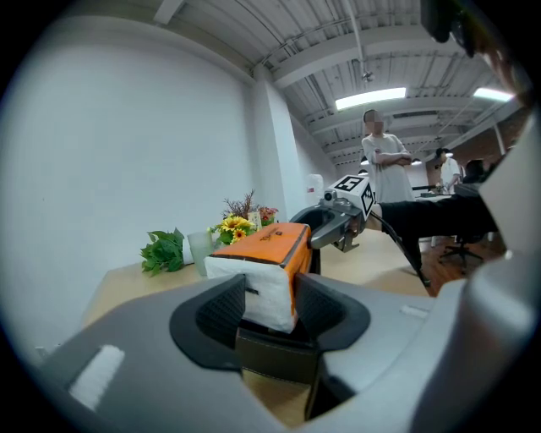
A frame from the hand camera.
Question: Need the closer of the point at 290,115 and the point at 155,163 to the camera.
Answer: point at 155,163

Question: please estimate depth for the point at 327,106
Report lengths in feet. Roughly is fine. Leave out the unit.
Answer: 7

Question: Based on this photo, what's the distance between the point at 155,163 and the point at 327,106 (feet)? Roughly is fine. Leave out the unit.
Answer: 11

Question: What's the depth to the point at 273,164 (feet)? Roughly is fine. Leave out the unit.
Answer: 4

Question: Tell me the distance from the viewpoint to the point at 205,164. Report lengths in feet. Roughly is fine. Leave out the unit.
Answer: 3

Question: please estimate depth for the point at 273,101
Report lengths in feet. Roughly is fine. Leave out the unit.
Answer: 4

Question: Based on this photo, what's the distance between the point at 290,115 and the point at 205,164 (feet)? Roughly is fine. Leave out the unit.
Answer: 7

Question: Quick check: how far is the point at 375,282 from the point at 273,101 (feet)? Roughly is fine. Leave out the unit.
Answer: 6

